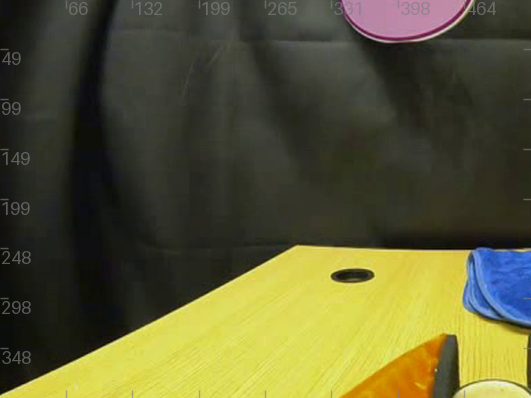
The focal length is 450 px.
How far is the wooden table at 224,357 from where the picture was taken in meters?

0.315 metres

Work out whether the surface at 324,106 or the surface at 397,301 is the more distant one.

The surface at 324,106

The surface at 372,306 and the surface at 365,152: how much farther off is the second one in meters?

0.200 metres

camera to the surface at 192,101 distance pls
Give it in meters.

0.653 metres

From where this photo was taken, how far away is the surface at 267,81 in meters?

0.646 metres

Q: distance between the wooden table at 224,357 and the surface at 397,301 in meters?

0.189 metres

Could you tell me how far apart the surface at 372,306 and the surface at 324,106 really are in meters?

0.339 metres

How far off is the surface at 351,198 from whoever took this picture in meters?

0.629 metres

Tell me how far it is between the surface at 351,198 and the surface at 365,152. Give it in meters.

0.078 metres

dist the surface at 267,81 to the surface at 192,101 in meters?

0.119 metres

